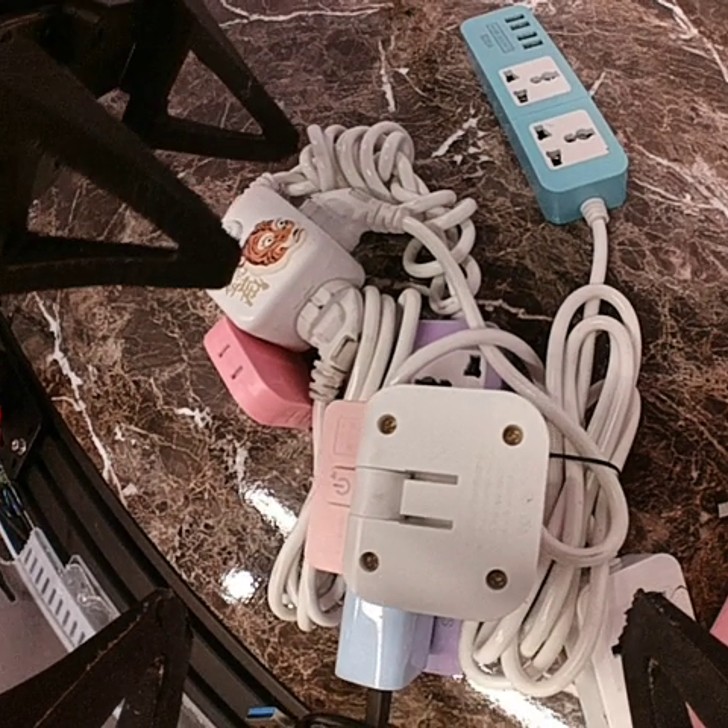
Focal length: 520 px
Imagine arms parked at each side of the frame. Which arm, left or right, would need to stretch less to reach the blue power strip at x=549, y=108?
right
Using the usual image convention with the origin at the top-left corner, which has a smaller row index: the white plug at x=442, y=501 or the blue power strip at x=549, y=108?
the blue power strip
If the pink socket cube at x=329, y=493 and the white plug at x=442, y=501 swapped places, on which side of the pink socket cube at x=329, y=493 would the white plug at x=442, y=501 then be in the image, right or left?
left
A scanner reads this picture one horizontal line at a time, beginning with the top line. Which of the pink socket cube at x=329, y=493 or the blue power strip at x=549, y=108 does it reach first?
the blue power strip
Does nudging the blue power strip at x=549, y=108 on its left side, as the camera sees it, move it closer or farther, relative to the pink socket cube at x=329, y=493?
farther
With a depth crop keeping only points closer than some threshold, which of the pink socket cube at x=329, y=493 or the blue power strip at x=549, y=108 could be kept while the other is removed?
the pink socket cube
